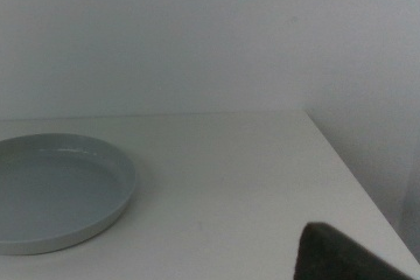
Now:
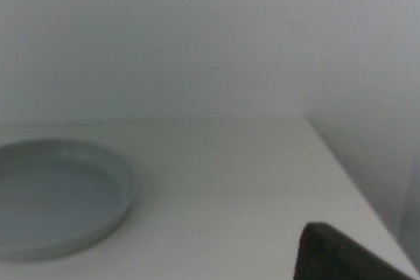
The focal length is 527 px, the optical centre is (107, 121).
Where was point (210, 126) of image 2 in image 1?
[210, 120]
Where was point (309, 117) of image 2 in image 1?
[310, 111]
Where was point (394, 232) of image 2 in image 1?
[395, 226]
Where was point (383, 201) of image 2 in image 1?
[383, 195]
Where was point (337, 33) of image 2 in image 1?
[338, 26]
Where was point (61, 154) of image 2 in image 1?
[60, 149]
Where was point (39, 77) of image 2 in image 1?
[38, 72]
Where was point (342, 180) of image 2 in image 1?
[343, 173]
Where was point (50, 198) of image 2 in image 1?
[50, 193]
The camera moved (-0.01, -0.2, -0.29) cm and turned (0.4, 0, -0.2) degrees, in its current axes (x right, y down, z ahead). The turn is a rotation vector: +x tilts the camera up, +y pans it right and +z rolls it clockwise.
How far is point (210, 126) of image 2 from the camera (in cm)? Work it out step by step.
In image 1: (210, 120)
Lens distortion: small
Corrected for the turn = (210, 120) rotated by (-0.4, 0, 0.2) degrees = (210, 124)
Disparity in y = 124 - 126 = -2 px, too small to triangulate
Depth ~ 64.0 cm
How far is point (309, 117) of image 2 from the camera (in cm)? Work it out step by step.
In image 1: (310, 111)
Lens distortion: small
Corrected for the turn = (310, 111) rotated by (-0.4, 0, 0.2) degrees = (310, 115)
Disparity in y = 115 - 117 = -2 px, too small to triangulate
Depth ~ 65.7 cm
